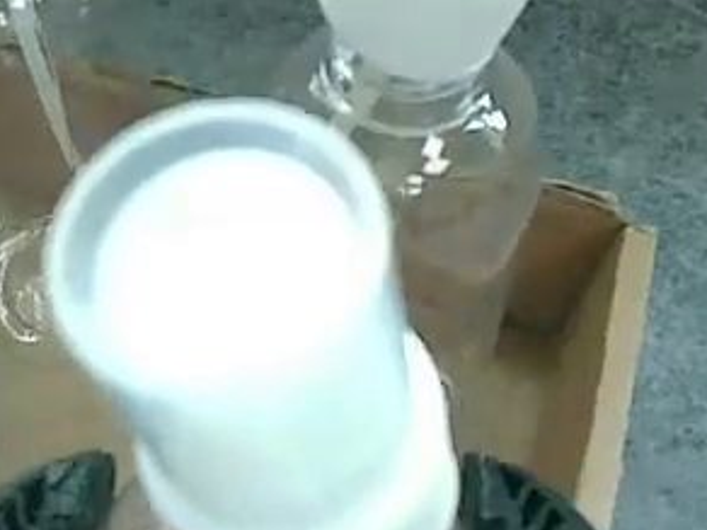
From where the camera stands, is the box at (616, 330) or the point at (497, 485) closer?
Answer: the point at (497, 485)
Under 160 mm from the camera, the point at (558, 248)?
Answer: no
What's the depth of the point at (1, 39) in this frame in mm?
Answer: 162 mm
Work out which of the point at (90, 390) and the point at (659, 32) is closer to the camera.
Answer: the point at (90, 390)
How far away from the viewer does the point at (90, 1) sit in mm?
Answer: 163 mm
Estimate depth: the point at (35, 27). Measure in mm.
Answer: 161 mm
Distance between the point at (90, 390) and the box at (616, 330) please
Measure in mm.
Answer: 101 mm
